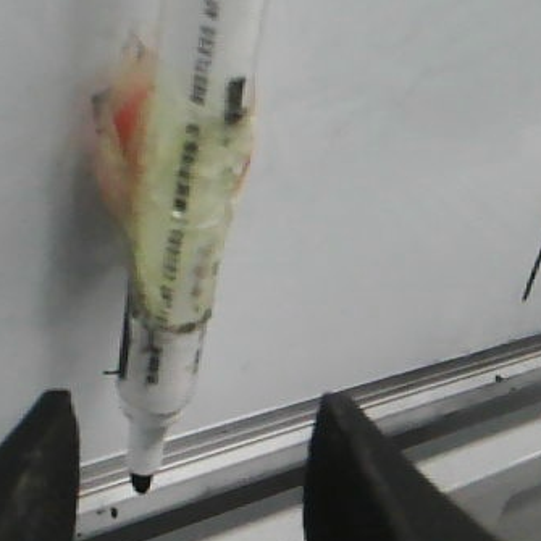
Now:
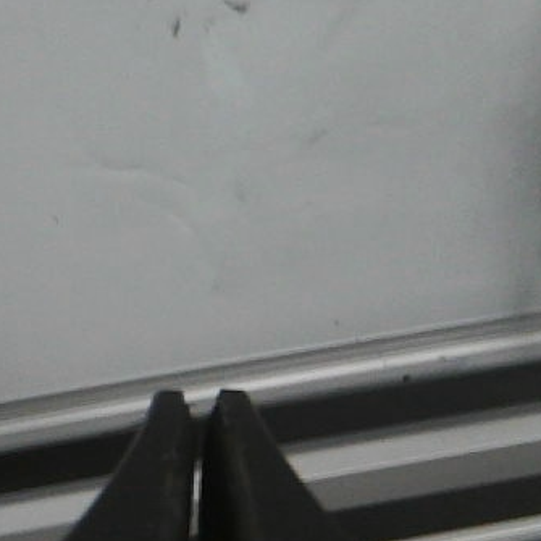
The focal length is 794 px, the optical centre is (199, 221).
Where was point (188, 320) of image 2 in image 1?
out of view
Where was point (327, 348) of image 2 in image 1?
out of view
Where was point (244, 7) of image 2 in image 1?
out of view
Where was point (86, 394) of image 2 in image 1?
out of view
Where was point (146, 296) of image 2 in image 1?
out of view
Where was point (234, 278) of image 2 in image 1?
out of view
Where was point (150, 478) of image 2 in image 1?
on the gripper
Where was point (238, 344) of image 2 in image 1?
out of view
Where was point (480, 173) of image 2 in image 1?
out of view
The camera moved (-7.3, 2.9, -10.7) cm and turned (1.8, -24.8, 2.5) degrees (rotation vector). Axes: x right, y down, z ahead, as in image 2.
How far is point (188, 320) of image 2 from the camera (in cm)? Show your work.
In image 1: out of view, so can't triangulate
Depth ≈ 25.8 cm
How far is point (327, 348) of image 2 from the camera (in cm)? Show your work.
In image 1: out of view, so can't triangulate
Depth ≈ 27.0 cm
